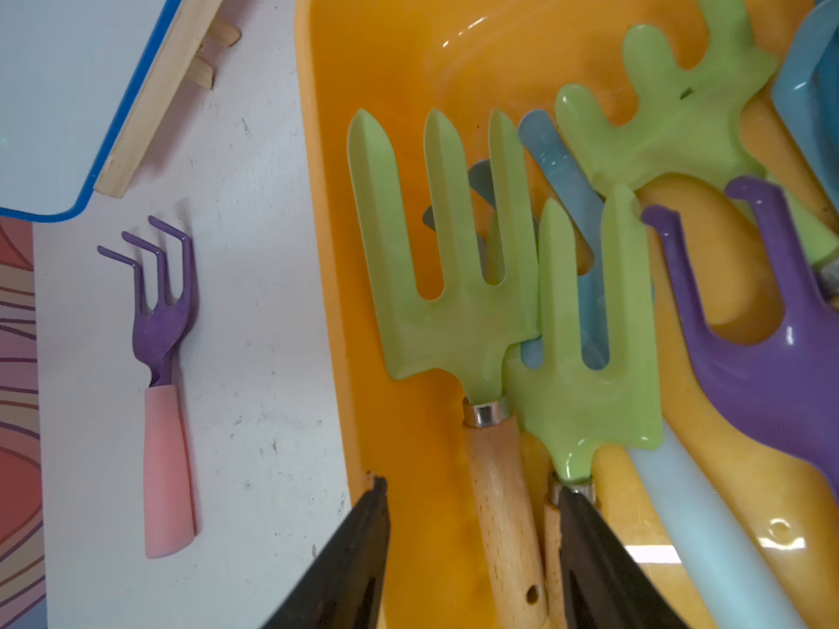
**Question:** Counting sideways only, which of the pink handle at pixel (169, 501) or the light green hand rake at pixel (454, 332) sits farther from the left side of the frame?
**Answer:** the light green hand rake

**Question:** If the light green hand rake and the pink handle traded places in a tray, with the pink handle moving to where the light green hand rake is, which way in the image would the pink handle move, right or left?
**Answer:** right

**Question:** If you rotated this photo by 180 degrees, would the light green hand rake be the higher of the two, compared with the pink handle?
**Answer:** no

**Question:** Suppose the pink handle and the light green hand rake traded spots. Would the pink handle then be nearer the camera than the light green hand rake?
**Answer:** yes

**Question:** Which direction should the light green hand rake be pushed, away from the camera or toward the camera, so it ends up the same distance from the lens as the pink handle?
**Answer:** away from the camera

